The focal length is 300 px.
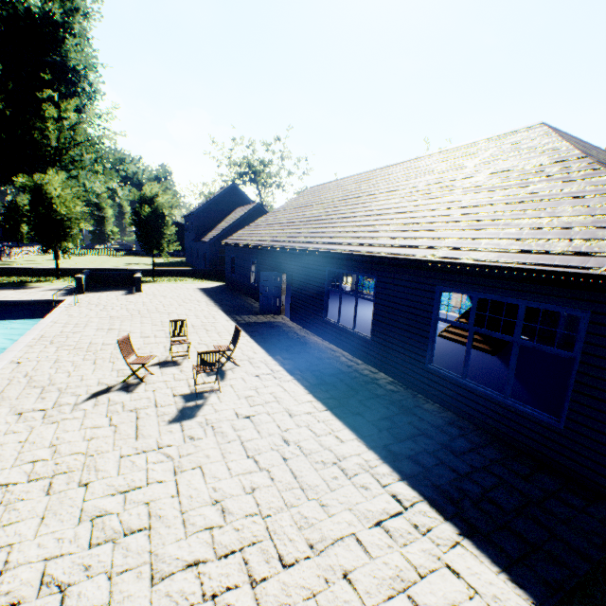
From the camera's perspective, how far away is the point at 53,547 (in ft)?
11.7

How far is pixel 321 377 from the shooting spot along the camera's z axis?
8578mm

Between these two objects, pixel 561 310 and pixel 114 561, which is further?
pixel 561 310

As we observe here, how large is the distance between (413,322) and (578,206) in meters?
3.98

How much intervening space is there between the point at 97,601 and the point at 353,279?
24761 millimetres

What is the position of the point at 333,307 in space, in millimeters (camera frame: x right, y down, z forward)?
(1877, 260, 18484)

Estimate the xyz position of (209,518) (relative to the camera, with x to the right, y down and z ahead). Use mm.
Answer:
(-1248, 2883, 4055)

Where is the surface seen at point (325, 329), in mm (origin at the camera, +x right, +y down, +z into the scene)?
(873, 1021, 11883)

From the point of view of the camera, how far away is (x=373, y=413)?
270 inches

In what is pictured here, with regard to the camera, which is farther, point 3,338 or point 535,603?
point 3,338

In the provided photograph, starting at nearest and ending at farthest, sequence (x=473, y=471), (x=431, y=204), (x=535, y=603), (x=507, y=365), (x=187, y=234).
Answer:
1. (x=535, y=603)
2. (x=473, y=471)
3. (x=431, y=204)
4. (x=507, y=365)
5. (x=187, y=234)

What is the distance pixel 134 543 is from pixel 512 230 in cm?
821

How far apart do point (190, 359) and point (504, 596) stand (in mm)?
8406

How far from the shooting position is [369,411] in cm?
693

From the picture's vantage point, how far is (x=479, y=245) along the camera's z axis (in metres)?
6.51

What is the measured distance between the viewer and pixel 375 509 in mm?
4328

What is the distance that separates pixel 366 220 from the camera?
11266mm

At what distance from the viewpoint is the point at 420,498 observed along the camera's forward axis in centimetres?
457

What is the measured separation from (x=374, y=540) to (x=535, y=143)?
10692mm

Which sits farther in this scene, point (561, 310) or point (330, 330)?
point (330, 330)

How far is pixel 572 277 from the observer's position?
485 cm

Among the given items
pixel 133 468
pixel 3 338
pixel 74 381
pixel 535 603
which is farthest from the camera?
pixel 3 338

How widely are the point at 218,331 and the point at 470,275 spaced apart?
9259 mm
